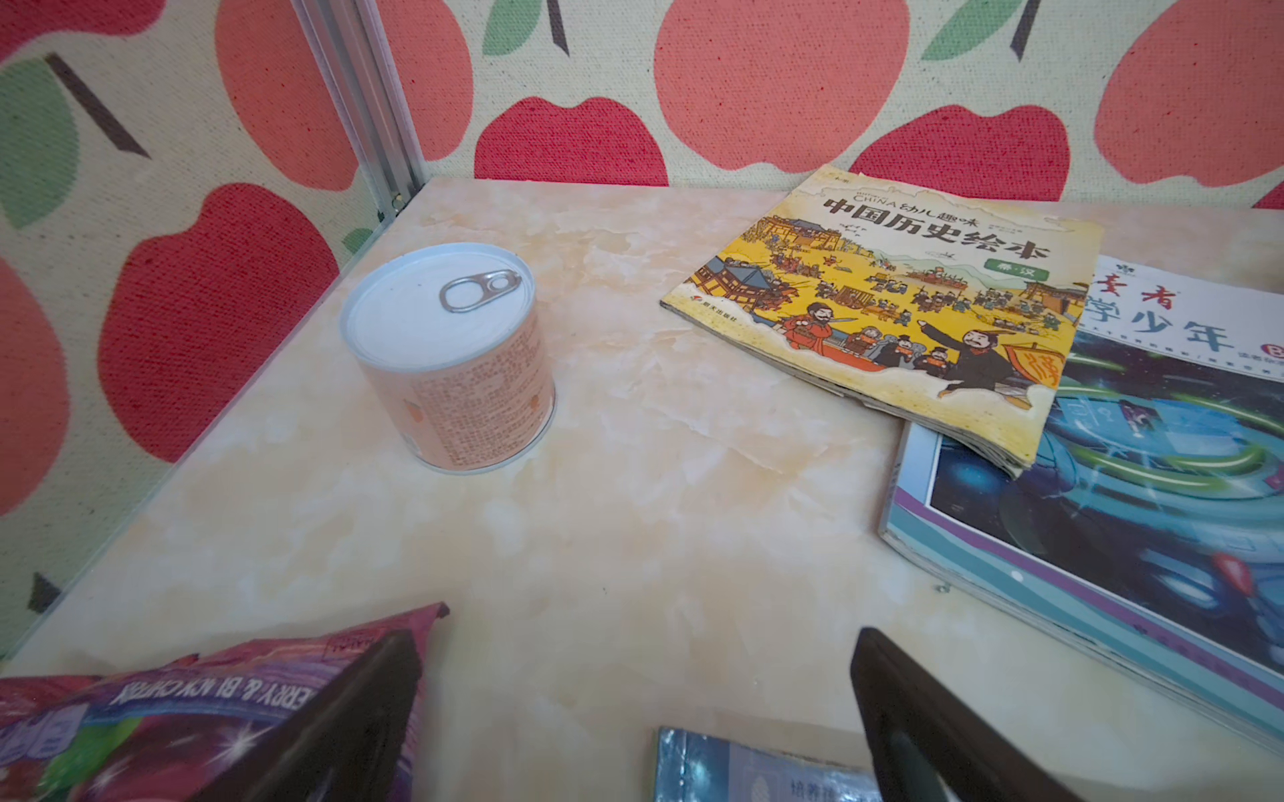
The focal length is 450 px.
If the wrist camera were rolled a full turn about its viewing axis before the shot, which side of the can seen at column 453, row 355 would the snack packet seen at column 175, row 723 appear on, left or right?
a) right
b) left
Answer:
b
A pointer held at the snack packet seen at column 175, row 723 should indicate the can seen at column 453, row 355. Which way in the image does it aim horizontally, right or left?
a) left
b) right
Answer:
b
